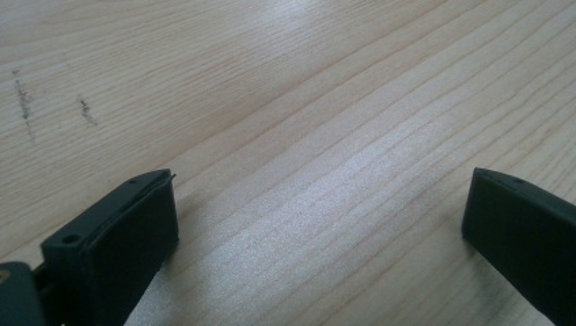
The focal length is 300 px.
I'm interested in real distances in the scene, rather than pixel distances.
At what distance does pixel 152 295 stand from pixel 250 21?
122mm

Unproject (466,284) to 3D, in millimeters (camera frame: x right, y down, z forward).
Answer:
(54, 37, 89)

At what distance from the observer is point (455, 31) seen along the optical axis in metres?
0.14

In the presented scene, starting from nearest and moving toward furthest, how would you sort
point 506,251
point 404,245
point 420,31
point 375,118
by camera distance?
point 506,251, point 404,245, point 375,118, point 420,31

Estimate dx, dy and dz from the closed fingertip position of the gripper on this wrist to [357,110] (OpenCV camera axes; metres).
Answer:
(0.018, -0.028, 0.004)

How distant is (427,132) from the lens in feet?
0.37

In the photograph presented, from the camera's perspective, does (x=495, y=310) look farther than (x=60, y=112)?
No

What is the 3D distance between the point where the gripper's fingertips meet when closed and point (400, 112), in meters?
0.04

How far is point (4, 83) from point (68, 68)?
0.03 metres

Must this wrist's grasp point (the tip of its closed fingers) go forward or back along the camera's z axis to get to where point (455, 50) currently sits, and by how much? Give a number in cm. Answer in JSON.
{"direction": "forward", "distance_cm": 1.8}

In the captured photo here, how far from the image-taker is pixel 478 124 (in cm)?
11.4

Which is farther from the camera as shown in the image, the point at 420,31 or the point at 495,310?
the point at 420,31

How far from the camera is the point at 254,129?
114 millimetres

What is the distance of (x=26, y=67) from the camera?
12.9 cm

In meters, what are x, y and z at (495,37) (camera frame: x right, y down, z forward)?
(0.096, -0.058, 0.135)

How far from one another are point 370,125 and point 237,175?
54mm

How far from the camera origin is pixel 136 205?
0.07 metres

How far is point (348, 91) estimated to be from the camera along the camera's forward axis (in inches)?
4.80

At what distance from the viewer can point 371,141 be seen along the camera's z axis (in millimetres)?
111

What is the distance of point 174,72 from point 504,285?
5.64 inches

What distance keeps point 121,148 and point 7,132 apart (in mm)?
47

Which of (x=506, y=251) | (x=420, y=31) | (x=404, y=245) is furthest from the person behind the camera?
(x=420, y=31)

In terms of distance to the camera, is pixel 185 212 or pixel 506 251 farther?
pixel 185 212

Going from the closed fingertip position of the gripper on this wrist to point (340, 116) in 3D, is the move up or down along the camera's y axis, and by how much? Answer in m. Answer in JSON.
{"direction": "up", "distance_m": 0.026}

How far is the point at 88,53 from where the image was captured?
0.434 ft

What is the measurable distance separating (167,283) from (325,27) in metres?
0.12

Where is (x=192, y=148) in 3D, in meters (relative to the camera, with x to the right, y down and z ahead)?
(-0.036, -0.005, 0.110)
